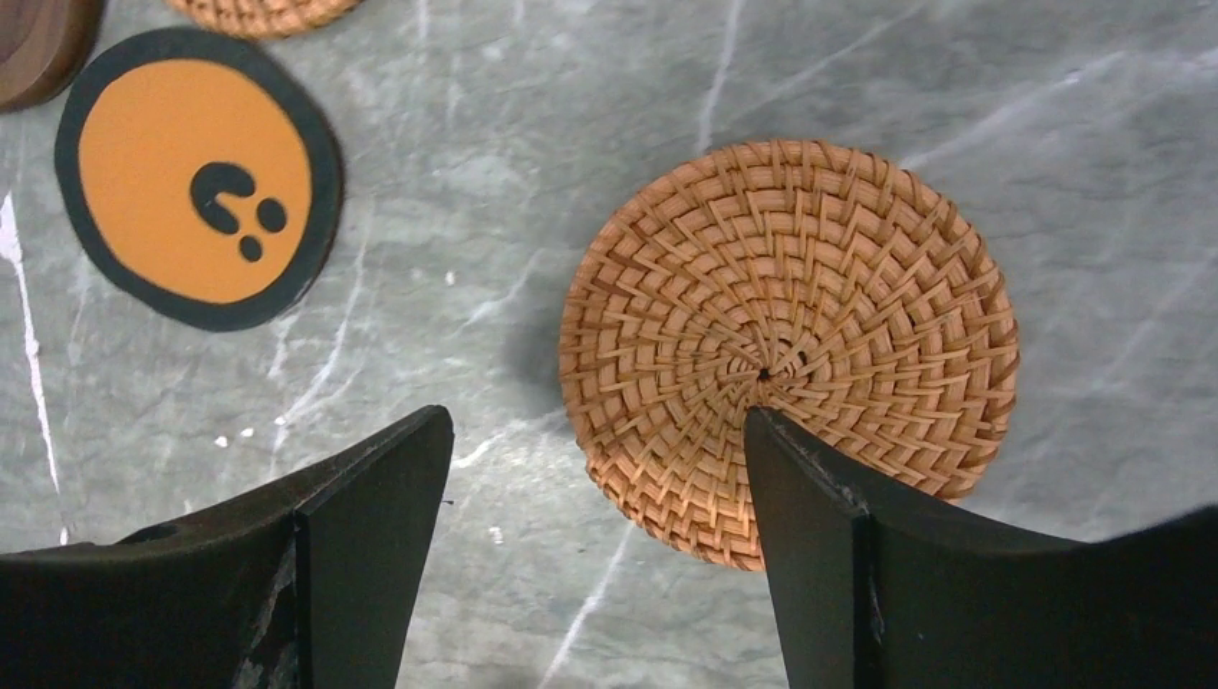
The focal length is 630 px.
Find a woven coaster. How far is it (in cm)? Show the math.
Pixel: (789, 287)
Edges: (572, 420), (996, 267)
Size in pixels = sqrt((996 - 572)**2 + (420 - 267)**2) = 451 px
Physical size ~ 10.2 cm
Depth = focal length * physical size / size in pixels = 630 * 10.2 / 451 = 14.2 cm
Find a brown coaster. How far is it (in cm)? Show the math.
Pixel: (196, 150)
Edges: (87, 67), (307, 286)
Size in pixels = sqrt((307 - 87)**2 + (286 - 67)**2) = 310 px
Physical size ~ 8.6 cm
Depth = focal length * physical size / size in pixels = 630 * 8.6 / 310 = 17.5 cm
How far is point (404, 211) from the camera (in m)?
0.165
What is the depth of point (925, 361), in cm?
13.9
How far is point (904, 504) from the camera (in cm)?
8.4
